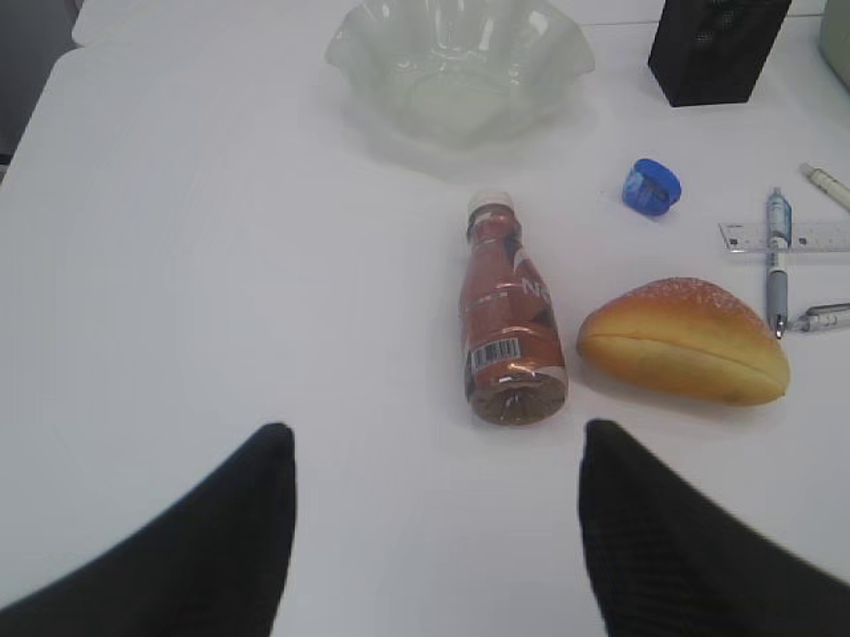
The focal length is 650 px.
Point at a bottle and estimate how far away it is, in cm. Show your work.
Location: (509, 331)
Edge pixels: (459, 315), (553, 308)
Size in pixels = √((553 - 459)² + (315 - 308)²) = 94 px
True size ≈ 5.5 cm
Distance from the camera = focal length · true size / size in pixels = 650 · 5.5 / 94 = 38.0 cm
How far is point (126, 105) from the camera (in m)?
0.57
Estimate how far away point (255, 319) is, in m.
0.43
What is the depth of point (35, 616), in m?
0.06
